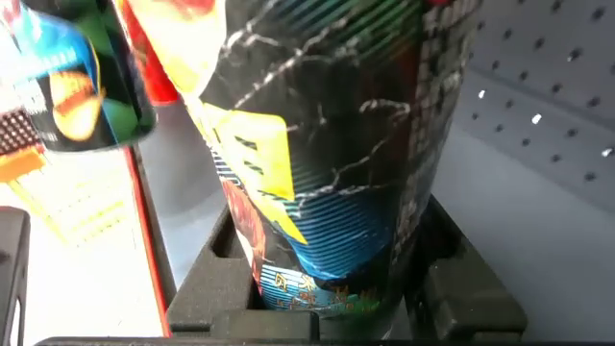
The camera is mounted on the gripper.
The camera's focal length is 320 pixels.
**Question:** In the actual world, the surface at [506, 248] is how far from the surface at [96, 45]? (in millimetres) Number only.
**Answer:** 315

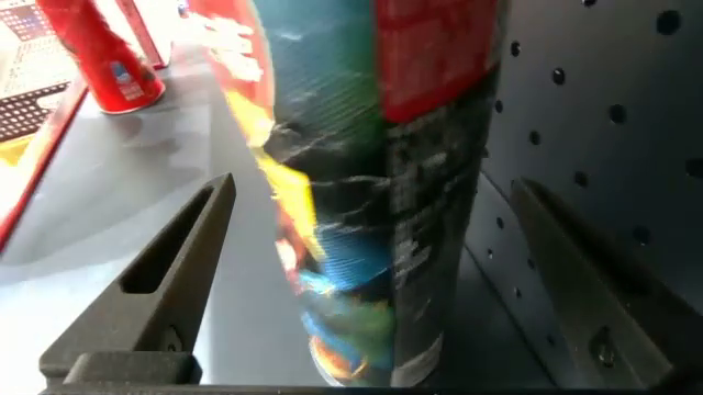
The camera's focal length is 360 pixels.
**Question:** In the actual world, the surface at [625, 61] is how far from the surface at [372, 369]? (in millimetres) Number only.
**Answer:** 120

